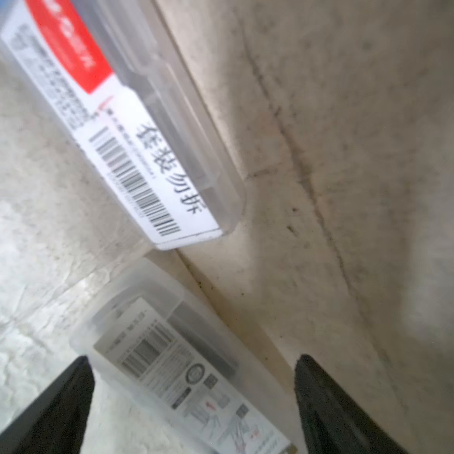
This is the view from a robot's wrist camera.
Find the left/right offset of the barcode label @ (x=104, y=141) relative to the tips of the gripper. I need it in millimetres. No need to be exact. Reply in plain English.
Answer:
Measured left/right from the fingertips, the barcode label @ (x=104, y=141) sits 28 mm to the left.
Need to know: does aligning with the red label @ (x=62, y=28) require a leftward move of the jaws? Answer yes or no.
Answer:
yes
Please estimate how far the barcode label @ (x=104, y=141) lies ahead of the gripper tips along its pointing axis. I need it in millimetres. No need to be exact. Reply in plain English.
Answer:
The fingertips would draw even with the barcode label @ (x=104, y=141) after a forward move of 17 mm.
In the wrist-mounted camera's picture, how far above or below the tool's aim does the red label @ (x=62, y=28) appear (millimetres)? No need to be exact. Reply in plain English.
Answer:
In the gripper's own frame, the red label @ (x=62, y=28)'s up/down displacement from the approach line is 100 mm up.
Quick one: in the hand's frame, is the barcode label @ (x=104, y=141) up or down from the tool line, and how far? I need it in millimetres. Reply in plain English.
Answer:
The TCP, moving up or down in the end effector's frame to center on the barcode label @ (x=104, y=141), needs to go 75 mm up.
